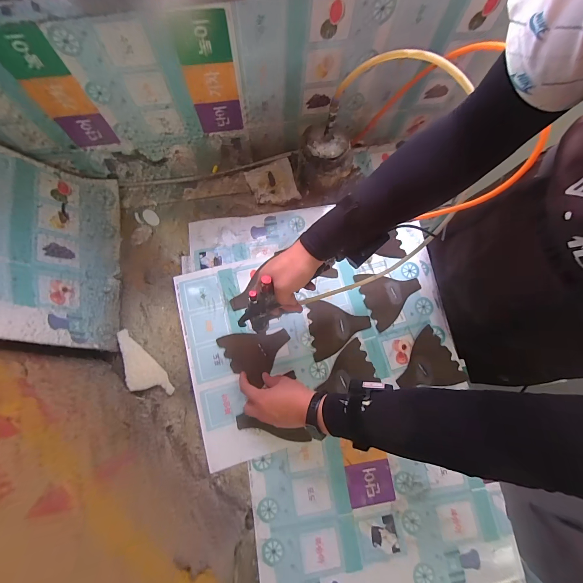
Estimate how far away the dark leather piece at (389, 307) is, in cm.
59.7
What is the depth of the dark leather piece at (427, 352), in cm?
56.7
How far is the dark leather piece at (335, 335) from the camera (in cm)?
57.8
